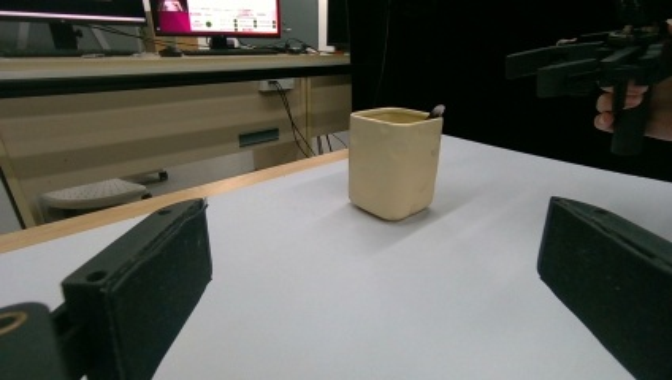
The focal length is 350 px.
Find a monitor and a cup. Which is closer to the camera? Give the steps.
Monitor: at (216, 18), depth ≈ 163.1 cm
Cup: at (395, 163), depth ≈ 34.4 cm
Depths: 34.4 < 163.1
Closer: cup
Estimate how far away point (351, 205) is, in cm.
42.0
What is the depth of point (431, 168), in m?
0.377
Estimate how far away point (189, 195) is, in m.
0.492
